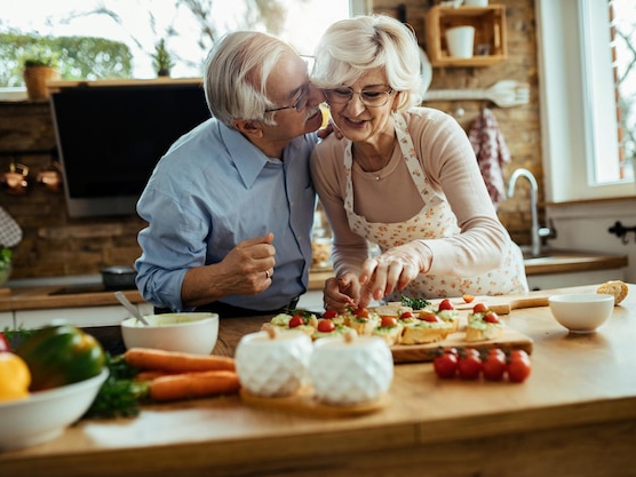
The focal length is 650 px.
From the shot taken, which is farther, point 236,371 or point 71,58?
point 71,58

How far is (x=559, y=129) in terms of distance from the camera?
387 cm

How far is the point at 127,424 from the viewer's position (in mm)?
940

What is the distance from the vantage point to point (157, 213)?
176cm

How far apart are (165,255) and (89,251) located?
2009 mm

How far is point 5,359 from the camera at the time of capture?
87cm

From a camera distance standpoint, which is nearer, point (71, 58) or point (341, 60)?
point (341, 60)

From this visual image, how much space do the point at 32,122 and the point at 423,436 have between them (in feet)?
10.5

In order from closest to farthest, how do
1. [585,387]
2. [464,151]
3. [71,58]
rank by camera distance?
1. [585,387]
2. [464,151]
3. [71,58]

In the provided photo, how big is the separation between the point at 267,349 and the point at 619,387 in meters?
0.55

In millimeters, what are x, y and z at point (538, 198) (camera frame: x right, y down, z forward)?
(1346, -245, 3951)

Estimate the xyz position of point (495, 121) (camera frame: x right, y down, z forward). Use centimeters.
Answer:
(105, -69, 381)

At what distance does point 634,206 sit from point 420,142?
1.75 m

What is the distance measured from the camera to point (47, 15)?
3.58m

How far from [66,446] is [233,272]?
2.65 feet

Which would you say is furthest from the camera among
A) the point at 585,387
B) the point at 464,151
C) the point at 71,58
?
the point at 71,58

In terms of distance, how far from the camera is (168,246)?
1.76 metres

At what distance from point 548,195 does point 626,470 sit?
312 centimetres

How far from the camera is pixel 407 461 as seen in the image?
92 centimetres

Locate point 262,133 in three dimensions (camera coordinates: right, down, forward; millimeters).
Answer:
(-162, -307, 1885)

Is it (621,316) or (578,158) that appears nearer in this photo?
(621,316)

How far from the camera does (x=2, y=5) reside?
3548 mm

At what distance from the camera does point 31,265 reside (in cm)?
353
